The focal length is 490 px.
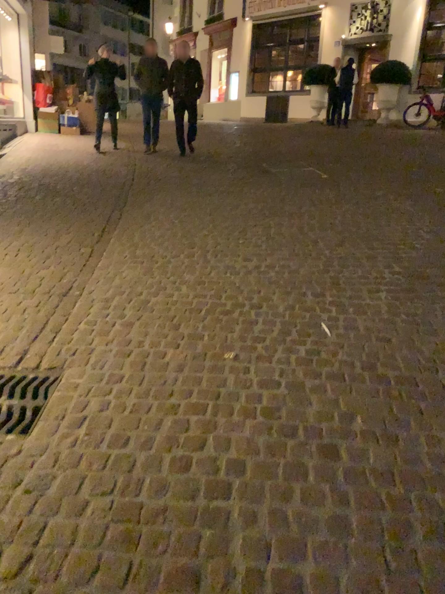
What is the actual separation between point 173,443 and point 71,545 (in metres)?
0.55

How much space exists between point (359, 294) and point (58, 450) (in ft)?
7.04

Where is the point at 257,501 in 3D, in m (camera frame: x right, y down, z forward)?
(0.12, 0.72, 1.69)

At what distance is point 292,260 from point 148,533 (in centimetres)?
263

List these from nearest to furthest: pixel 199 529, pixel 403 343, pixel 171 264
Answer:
pixel 199 529, pixel 403 343, pixel 171 264

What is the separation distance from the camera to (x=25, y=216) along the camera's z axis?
4.71 metres

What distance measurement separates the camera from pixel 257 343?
8.79 feet

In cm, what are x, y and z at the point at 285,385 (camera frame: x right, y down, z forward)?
(30, 45, 232)

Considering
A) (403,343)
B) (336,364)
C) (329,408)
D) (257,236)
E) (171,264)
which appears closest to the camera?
(329,408)

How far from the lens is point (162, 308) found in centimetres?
307

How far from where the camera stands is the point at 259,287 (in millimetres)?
3367

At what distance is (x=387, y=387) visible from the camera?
2.29 metres

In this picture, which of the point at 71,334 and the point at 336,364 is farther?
the point at 71,334

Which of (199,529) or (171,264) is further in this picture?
(171,264)

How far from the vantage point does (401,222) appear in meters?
4.71

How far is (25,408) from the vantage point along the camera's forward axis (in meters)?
2.23

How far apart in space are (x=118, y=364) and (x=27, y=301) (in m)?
0.99

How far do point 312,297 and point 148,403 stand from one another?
1466 millimetres

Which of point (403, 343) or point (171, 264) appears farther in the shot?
point (171, 264)

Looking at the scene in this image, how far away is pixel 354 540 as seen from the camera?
5.06ft

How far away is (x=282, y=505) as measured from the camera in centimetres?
167

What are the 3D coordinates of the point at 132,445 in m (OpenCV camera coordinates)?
(-0.36, 0.62, 1.96)

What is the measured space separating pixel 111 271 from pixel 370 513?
2.55 m
